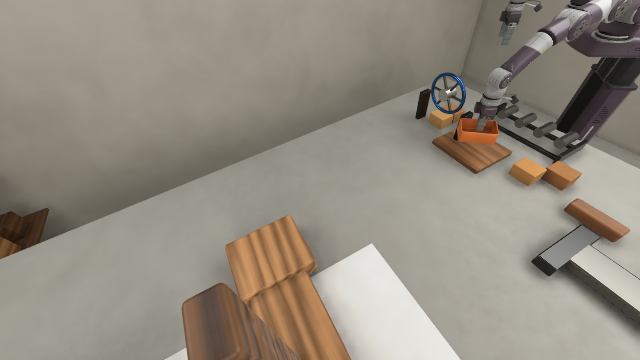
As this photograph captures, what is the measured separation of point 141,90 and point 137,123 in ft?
0.823

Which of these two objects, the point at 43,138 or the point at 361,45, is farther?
the point at 361,45

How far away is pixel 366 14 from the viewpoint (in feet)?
6.991

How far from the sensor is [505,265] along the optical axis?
2.794 feet

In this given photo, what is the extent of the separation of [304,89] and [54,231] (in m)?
2.331

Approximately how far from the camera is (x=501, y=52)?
2.656 meters

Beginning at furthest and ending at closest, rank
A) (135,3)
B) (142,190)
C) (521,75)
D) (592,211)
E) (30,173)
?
(521,75) > (142,190) > (30,173) > (135,3) > (592,211)

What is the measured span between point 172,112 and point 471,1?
9.699 feet

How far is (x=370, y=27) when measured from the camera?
2220 mm

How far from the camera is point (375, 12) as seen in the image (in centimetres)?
215.7

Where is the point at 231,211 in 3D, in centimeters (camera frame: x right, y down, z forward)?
(-39.0, 13.9, 113.4)

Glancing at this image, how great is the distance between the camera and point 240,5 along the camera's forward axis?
1.691 m

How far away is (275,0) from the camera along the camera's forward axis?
1.766m

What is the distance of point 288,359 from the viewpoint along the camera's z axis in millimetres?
466

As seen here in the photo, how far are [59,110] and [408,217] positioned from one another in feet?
6.972

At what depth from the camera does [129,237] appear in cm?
110.0

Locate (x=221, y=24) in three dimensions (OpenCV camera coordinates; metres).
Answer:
(-0.653, -1.030, 1.708)

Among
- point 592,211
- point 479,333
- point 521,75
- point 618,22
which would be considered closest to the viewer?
point 479,333

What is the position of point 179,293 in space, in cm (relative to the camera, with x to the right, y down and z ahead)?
(-49.6, 40.1, 91.0)

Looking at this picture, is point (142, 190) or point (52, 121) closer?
point (52, 121)

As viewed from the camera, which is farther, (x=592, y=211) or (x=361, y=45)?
(x=361, y=45)

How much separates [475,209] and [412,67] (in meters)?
2.199

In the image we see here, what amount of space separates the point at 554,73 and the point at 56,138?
395.3 cm
